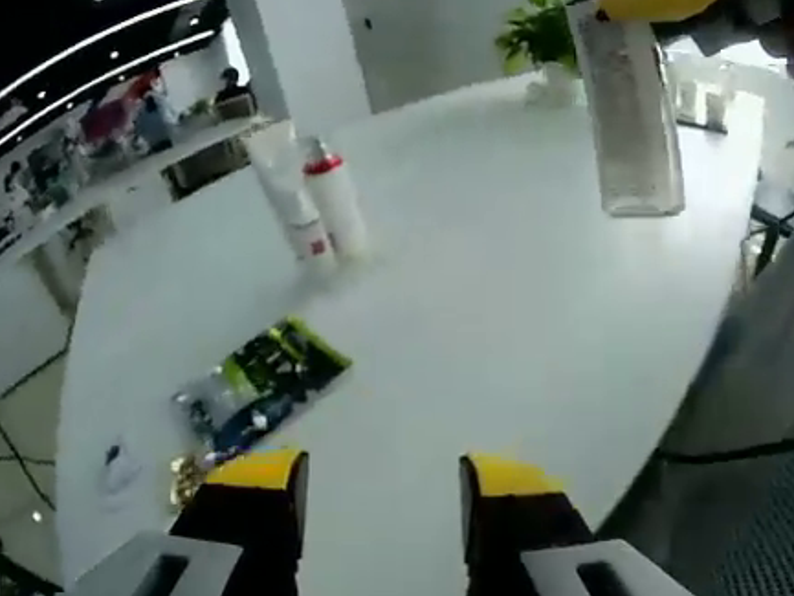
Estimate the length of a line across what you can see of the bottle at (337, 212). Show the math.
True size ~ 14.8 cm
Endpoints: (315, 138), (352, 259)
Size in the image = sqrt((352 - 315)**2 + (259 - 138)**2) = 127 px
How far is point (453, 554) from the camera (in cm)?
17.8
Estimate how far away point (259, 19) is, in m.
2.134
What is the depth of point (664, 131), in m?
0.094
